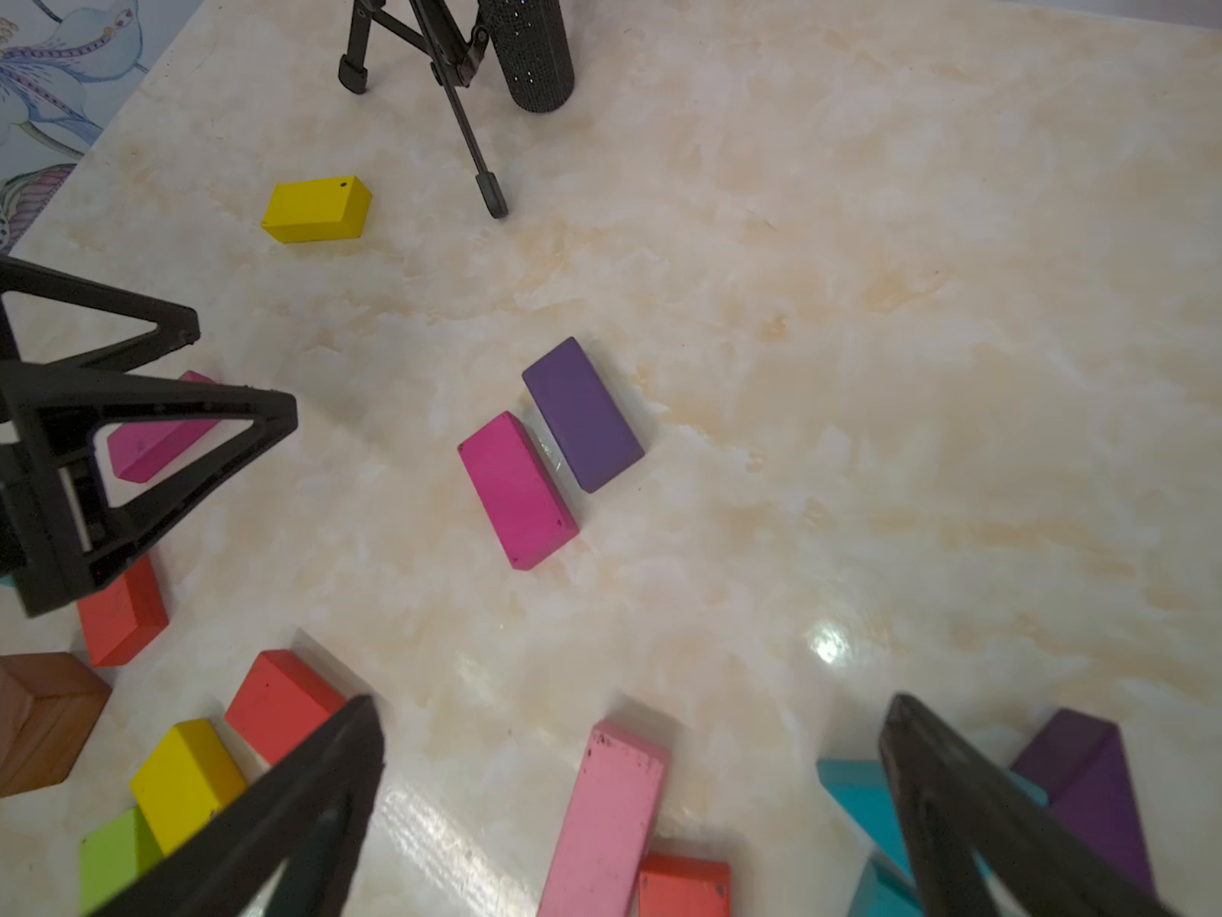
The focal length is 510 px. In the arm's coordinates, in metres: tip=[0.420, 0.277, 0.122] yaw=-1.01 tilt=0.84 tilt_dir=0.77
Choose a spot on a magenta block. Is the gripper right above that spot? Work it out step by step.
Magenta block: at (527, 510)
Where the gripper would land: (698, 688)
Gap right in the picture ~ -0.067 m
Gap up in the picture ~ 0.063 m
Picture right, in the arm's axes = (cos(yaw), sin(yaw)) = (cos(-1.01), sin(-1.01)) = (0.532, -0.847)
Picture up, in the arm's axes = (-sin(yaw), cos(yaw)) = (0.847, 0.532)
Move = gap right * picture right + gap up * picture up = -0.067 * (0.532, -0.847) + 0.063 * (0.847, 0.532) = (0.018, 0.090) m
Target = tip + move = (0.420, 0.277) + (0.018, 0.090) = (0.438, 0.367) m
Distance to move = sqrt(0.018**2 + 0.090**2) = 0.092 m
Lined up (within 0.02 m)? 0.092 >= 0.02, so no
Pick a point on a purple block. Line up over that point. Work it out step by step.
Purple block: at (593, 434)
Where the gripper would land: (698, 688)
Gap right in the picture ~ -0.039 m
Gap up in the picture ~ 0.093 m
Picture right, in the arm's axes = (cos(yaw), sin(yaw)) = (cos(-1.01), sin(-1.01)) = (0.532, -0.847)
Picture up, in the arm's axes = (-sin(yaw), cos(yaw)) = (0.847, 0.532)
Move = gap right * picture right + gap up * picture up = -0.039 * (0.532, -0.847) + 0.093 * (0.847, 0.532) = (0.058, 0.083) m
Target = tip + move = (0.420, 0.277) + (0.058, 0.083) = (0.478, 0.360) m
Distance to move = sqrt(0.058**2 + 0.083**2) = 0.101 m
Lined up before moving (within 0.02 m)? 0.101 >= 0.02, so no
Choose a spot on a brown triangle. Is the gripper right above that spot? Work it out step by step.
Brown triangle: at (48, 695)
Where the gripper would land: (698, 688)
Gap right in the picture ~ -0.297 m
Gap up in the picture ~ -0.009 m
Picture right, in the arm's axes = (cos(yaw), sin(yaw)) = (cos(-1.01), sin(-1.01)) = (0.532, -0.847)
Picture up, in the arm's axes = (-sin(yaw), cos(yaw)) = (0.847, 0.532)
Move = gap right * picture right + gap up * picture up = -0.297 * (0.532, -0.847) + (-0.009) * (0.847, 0.532) = (-0.166, 0.247) m
Target = tip + move = (0.420, 0.277) + (-0.166, 0.247) = (0.254, 0.524) m
Distance to move = sqrt((-0.166)**2 + 0.247**2) = 0.298 m
Lined up (within 0.02 m)? 0.298 >= 0.02, so no
